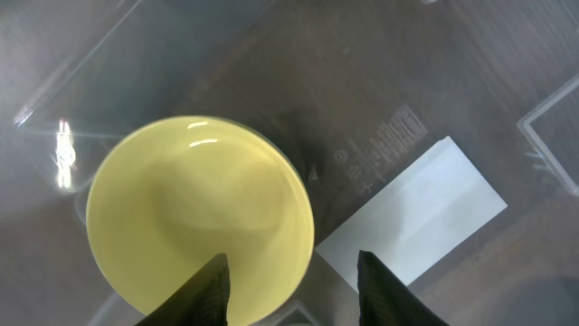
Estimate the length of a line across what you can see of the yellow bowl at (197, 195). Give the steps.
Real span: about 12.2 cm
Edge pixels: (87, 203), (313, 233)
Span in the image = sqrt((313 - 87)^2 + (233 - 203)^2) = 228 px
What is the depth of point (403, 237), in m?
0.213
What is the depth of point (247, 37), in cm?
19.8
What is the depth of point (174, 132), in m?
0.166
